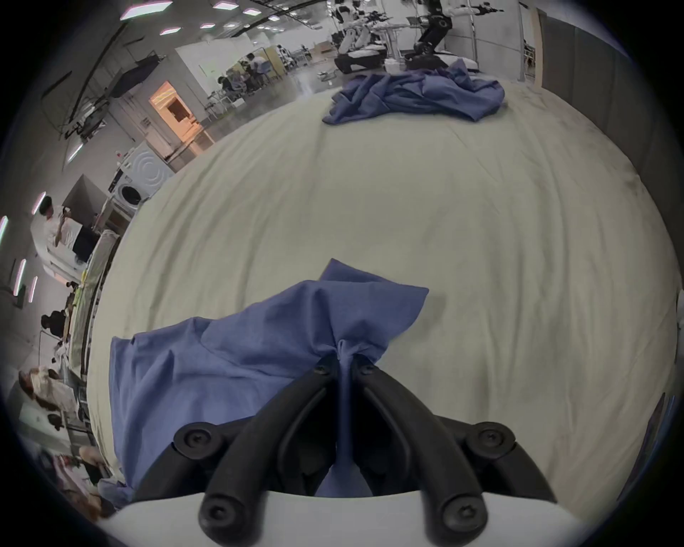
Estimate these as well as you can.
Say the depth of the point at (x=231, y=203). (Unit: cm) Seen from the camera, the point at (x=231, y=203) lies at a depth of 31.1cm.
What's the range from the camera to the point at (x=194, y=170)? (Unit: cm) The z-distance from the camera to the point at (x=194, y=170) is 53.4cm.
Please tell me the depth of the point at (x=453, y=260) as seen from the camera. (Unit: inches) From the viewpoint of this photo, the point at (x=453, y=260) is 6.5in away.
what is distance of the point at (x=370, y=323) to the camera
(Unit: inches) From the lens, the point at (x=370, y=323) is about 4.9in away.
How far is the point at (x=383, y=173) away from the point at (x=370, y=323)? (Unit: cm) A straight line from the point at (x=383, y=173) to the point at (x=370, y=323) would be 19.5cm long.
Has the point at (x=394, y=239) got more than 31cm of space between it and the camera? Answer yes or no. No.
